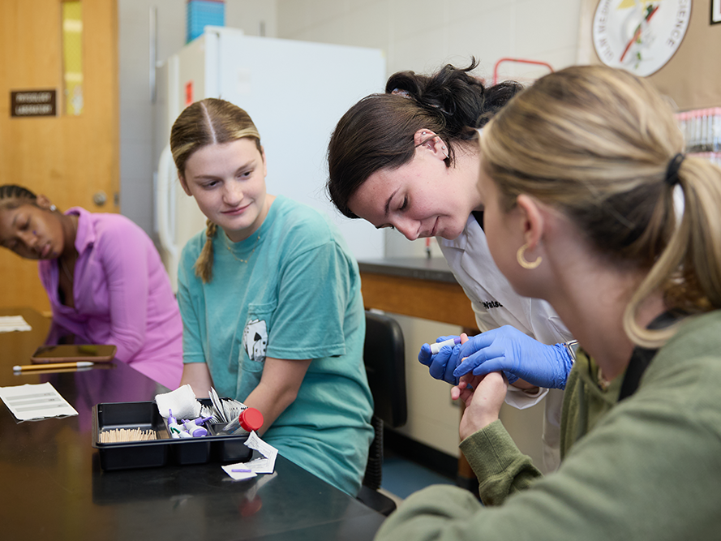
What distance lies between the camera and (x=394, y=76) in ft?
4.01

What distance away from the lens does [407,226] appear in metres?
1.09

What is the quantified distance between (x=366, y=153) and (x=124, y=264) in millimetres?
1161

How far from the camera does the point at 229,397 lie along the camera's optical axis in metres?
1.41

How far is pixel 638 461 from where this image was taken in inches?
17.4

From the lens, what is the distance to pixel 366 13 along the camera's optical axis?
11.0 feet

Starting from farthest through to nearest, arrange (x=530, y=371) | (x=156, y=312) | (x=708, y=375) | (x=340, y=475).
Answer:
(x=156, y=312), (x=340, y=475), (x=530, y=371), (x=708, y=375)

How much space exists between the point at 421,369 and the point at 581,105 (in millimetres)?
2230

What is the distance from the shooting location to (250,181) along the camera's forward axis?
1.33 meters

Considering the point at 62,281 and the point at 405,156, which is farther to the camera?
the point at 62,281

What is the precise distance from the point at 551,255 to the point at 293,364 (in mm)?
716

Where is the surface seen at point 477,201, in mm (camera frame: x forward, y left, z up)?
(1165, -205, 121)

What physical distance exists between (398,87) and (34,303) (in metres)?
2.85

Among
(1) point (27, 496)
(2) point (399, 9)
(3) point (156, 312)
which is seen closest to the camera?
(1) point (27, 496)

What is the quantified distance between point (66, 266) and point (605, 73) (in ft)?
6.31

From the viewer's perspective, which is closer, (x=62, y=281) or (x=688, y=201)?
(x=688, y=201)

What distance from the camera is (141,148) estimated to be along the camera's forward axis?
3.80 metres

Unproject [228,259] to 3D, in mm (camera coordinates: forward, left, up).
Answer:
(1415, 283, 24)

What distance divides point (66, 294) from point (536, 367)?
1653 mm

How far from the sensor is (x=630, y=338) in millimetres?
559

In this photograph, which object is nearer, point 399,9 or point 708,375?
point 708,375

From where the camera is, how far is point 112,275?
197 cm

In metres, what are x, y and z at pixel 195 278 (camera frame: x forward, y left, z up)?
(1.47, 0.37, -0.02)
